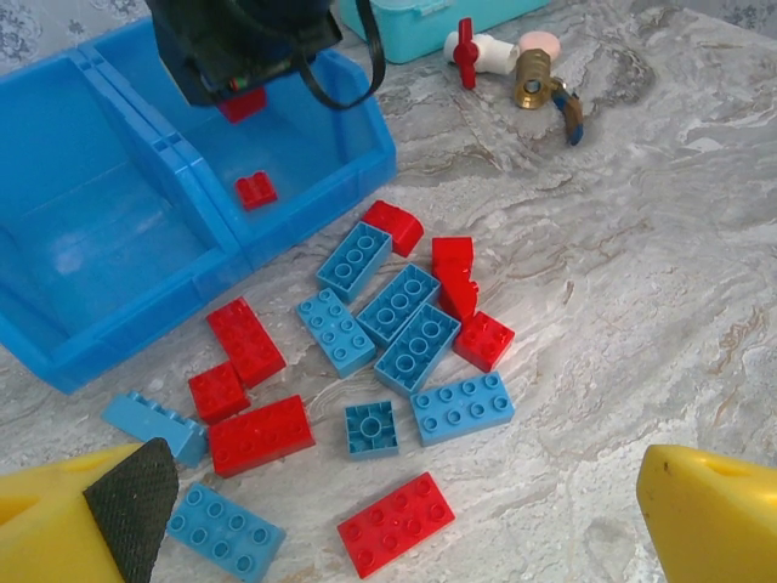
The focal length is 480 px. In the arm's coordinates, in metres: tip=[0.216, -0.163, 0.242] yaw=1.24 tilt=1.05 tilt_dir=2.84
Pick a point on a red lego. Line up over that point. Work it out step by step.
Red lego: at (386, 528)
Going straight down, the gripper lands at: (421, 569)
Offset right in the image ~ -0.019 m
Offset up in the image ~ 0.020 m
Image right, in the arm's axes = (cos(yaw), sin(yaw)) = (cos(1.24), sin(1.24)) = (0.325, 0.946)
Image up, in the arm's axes = (-sin(yaw), cos(yaw)) = (-0.946, 0.325)
Move = offset right * image right + offset up * image up = -0.019 * (0.325, 0.946) + 0.020 * (-0.946, 0.325) = (-0.025, -0.011) m
Target = tip + move = (0.216, -0.163) + (-0.025, -0.011) = (0.191, -0.174) m
Length of the move = sqrt((-0.025)**2 + (-0.011)**2) = 0.027 m
Already lined up (within 0.02 m)? 0.027 >= 0.02, so no
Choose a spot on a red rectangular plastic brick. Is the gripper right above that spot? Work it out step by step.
Red rectangular plastic brick: at (257, 358)
Going straight down, the gripper lands at: (421, 569)
Offset right in the image ~ -0.113 m
Offset up in the image ~ 0.129 m
Image right, in the arm's axes = (cos(yaw), sin(yaw)) = (cos(1.24), sin(1.24)) = (0.325, 0.946)
Image up, in the arm's axes = (-sin(yaw), cos(yaw)) = (-0.946, 0.325)
Move = offset right * image right + offset up * image up = -0.113 * (0.325, 0.946) + 0.129 * (-0.946, 0.325) = (-0.159, -0.065) m
Target = tip + move = (0.216, -0.163) + (-0.159, -0.065) = (0.057, -0.228) m
Length of the move = sqrt((-0.159)**2 + (-0.065)**2) = 0.172 m
Lined up (within 0.02 m)? 0.172 >= 0.02, so no
